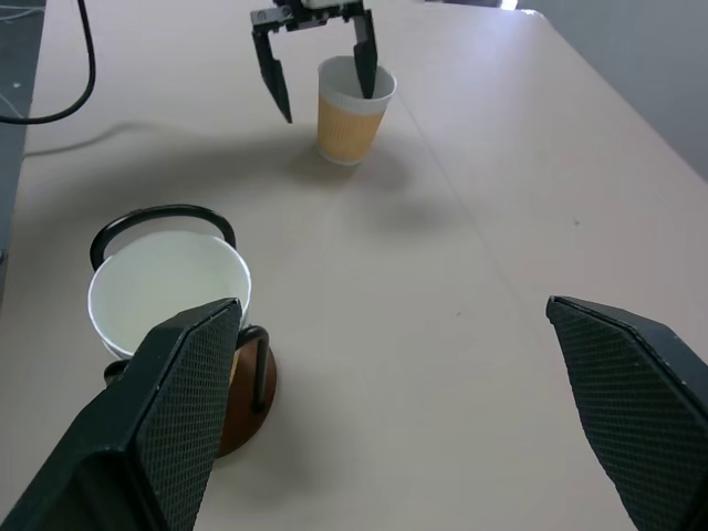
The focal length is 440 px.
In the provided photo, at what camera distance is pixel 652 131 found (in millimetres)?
600

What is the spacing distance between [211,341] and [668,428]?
78 millimetres

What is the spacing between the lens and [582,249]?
1.379 feet

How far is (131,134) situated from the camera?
15.67 inches

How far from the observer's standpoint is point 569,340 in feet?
0.31

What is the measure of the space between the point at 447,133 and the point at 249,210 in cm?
25.9

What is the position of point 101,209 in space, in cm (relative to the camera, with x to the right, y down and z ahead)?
(-19.7, -4.4, 34.5)

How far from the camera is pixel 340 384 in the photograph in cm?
29.3

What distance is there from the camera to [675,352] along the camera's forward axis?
0.07 metres

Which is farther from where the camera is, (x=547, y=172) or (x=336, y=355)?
(x=547, y=172)

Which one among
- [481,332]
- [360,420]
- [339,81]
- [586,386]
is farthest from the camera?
[339,81]

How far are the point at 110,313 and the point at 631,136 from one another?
647 millimetres

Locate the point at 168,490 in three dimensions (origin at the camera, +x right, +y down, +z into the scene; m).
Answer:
(-0.027, 0.034, 0.064)

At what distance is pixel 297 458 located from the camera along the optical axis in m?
0.26

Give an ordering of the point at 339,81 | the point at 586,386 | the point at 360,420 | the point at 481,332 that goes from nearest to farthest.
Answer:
the point at 586,386 → the point at 360,420 → the point at 481,332 → the point at 339,81

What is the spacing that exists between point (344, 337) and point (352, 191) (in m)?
0.16

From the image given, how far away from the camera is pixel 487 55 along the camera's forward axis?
0.64 meters

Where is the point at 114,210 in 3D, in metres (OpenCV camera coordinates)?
(-0.187, -0.044, 0.347)

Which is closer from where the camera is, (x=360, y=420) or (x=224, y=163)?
(x=360, y=420)

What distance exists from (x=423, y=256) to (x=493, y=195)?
127 millimetres

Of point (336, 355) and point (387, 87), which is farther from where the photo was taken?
point (387, 87)

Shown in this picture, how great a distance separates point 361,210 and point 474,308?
132 millimetres

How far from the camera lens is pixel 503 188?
0.46m
